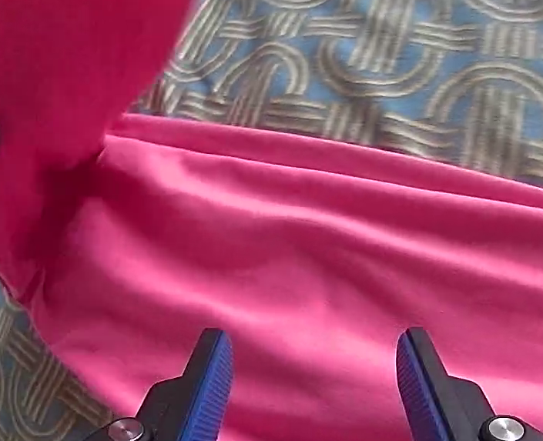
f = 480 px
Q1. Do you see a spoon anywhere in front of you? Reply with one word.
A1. No

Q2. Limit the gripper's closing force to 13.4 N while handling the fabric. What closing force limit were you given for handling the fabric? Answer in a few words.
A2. 13.4 N

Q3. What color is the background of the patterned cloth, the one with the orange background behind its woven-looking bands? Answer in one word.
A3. Blue

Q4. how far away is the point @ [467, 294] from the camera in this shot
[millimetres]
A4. 156

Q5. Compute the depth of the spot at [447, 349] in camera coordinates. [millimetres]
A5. 151

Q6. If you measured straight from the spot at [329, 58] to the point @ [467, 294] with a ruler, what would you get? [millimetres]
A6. 139

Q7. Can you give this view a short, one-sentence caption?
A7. A gripper reaches over a piece of pink fabric lying on a patterned cloth.

